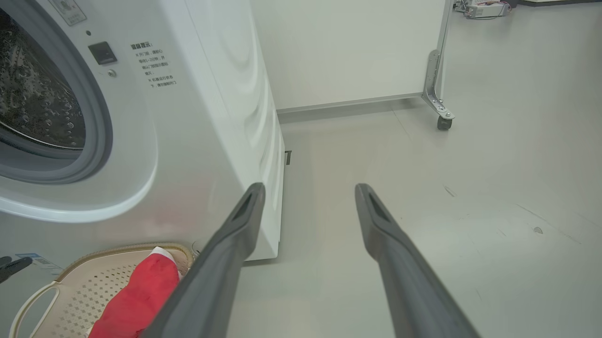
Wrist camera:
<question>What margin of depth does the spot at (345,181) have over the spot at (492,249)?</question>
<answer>8.6 in</answer>
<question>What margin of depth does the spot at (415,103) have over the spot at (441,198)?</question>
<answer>15.0 in</answer>
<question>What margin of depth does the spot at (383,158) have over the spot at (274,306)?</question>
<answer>10.9 in</answer>
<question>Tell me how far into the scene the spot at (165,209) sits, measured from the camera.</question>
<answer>14.3 in</answer>
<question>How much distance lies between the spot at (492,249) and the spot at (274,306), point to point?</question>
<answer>17.8 in</answer>
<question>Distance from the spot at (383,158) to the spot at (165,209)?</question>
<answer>23.9 in</answer>
